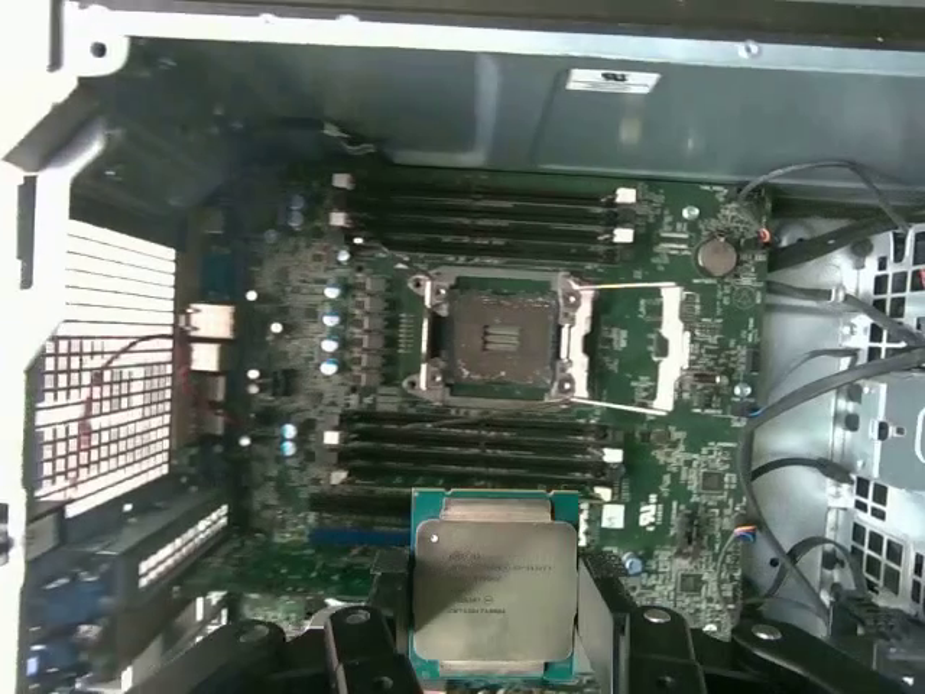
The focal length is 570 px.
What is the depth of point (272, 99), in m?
0.238
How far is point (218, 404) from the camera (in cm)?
30.5
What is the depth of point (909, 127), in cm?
22.9
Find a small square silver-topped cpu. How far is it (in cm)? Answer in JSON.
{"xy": [496, 584], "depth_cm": 14.6}
